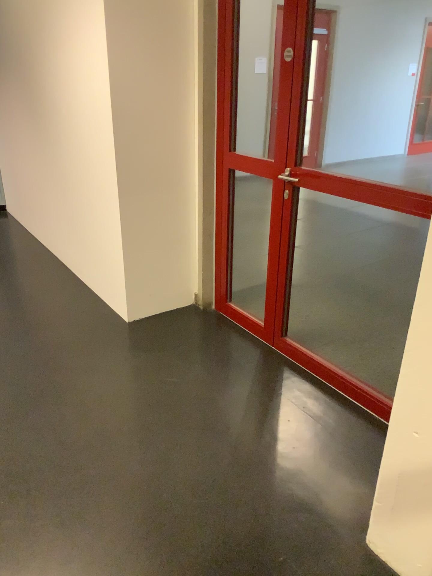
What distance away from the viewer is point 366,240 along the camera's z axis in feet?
15.5

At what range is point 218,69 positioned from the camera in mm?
2680

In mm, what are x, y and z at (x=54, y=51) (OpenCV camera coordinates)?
(-1138, -1624, 3367)

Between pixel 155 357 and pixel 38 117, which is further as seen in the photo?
pixel 38 117

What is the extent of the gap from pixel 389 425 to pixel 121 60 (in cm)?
222

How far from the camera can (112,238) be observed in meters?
3.12

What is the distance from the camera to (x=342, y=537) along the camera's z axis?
1.70m

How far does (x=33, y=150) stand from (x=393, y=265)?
322 centimetres

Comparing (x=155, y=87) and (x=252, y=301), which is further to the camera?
(x=252, y=301)

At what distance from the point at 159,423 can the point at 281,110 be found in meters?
1.63

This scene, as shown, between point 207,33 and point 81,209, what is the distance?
1.45m

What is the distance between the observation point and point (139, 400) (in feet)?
7.94

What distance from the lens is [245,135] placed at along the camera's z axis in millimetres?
3258

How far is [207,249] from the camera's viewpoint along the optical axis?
324 cm

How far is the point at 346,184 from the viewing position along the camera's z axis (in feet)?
7.31

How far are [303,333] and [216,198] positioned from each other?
3.36 feet

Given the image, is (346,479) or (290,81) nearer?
(346,479)

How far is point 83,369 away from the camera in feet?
8.75

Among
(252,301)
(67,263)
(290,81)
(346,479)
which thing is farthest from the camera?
(67,263)

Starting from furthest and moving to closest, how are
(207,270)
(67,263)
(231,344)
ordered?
(67,263)
(207,270)
(231,344)

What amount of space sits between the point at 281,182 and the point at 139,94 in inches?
37.9

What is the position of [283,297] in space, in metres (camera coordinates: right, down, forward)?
(0.39, 0.09, 2.75)

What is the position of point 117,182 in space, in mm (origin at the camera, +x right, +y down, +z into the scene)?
(-569, -577, 2764)
